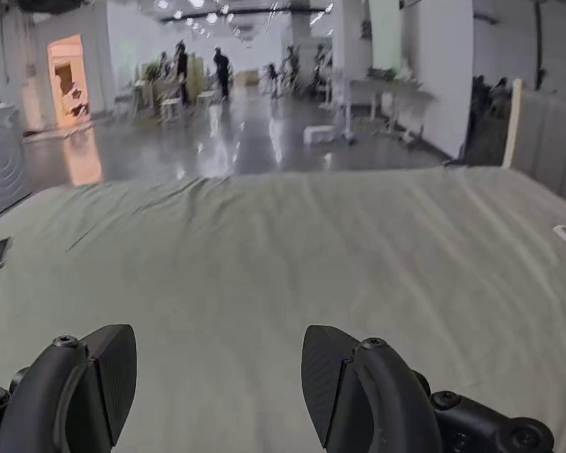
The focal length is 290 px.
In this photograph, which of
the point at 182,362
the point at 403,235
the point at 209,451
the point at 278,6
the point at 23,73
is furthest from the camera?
the point at 278,6

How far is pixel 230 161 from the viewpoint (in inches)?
108.17

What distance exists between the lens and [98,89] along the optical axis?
5.207m

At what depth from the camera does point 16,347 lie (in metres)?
0.290

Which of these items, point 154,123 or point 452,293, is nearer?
point 452,293

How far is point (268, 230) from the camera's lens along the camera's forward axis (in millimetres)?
643

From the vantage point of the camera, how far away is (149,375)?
12.31 inches

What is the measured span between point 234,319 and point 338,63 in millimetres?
6057

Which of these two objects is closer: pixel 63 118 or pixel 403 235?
pixel 403 235

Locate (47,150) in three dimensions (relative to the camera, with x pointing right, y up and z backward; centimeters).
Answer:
(-380.1, 120.8, -356.4)

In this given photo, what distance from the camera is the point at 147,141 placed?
3643mm

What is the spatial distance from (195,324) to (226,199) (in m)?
0.440

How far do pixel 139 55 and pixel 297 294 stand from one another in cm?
762.4

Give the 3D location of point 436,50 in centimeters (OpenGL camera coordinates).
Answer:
(182.0, 184.7, -262.2)

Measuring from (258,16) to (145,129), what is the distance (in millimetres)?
4069

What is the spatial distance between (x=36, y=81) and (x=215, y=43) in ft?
15.075

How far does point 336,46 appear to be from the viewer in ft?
16.971

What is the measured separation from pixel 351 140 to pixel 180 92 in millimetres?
3748

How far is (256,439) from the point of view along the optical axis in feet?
0.853

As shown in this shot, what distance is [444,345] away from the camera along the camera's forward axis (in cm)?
37.0

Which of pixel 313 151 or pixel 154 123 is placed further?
pixel 154 123

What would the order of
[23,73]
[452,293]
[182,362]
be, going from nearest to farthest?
[182,362] → [452,293] → [23,73]

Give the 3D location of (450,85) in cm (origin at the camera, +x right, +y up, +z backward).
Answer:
(180.5, 136.6, -251.5)
